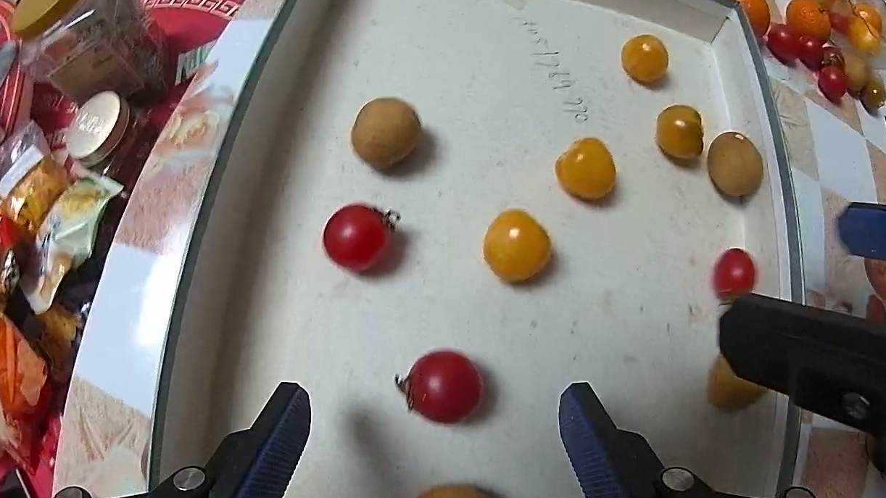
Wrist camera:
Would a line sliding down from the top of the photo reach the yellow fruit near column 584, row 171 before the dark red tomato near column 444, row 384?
yes
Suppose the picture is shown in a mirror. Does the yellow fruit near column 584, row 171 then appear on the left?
yes
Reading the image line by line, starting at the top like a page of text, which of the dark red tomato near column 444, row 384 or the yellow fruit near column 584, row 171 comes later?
the dark red tomato
